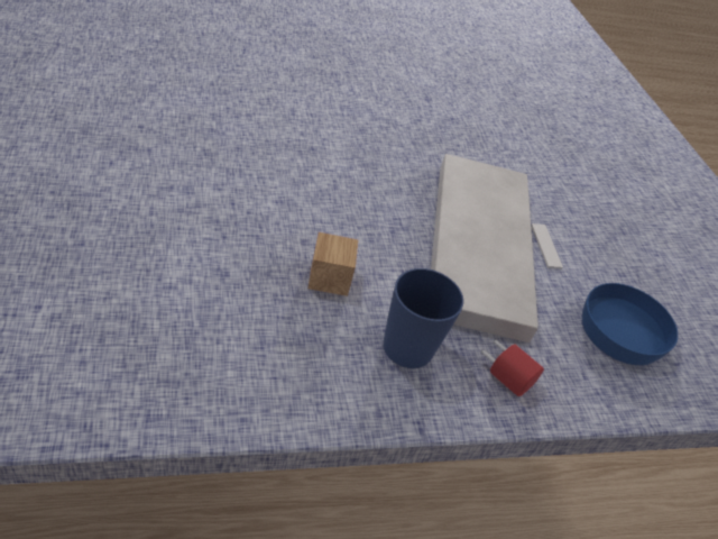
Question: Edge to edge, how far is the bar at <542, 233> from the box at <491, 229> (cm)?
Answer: 1.0

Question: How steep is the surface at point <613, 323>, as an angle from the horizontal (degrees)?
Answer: 0

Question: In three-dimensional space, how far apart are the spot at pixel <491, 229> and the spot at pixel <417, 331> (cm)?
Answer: 21.2

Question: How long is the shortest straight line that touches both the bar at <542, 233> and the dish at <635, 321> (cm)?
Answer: 4.8

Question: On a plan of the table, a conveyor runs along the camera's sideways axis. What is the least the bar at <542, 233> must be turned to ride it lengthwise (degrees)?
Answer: 85

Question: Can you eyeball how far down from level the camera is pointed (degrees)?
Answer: 44

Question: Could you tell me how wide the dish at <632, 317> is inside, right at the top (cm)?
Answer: 9.0

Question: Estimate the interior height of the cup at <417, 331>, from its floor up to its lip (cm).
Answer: 6.5

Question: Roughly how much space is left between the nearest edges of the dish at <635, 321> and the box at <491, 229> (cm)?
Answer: 5.2

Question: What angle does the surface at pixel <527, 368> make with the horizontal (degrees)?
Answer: 2

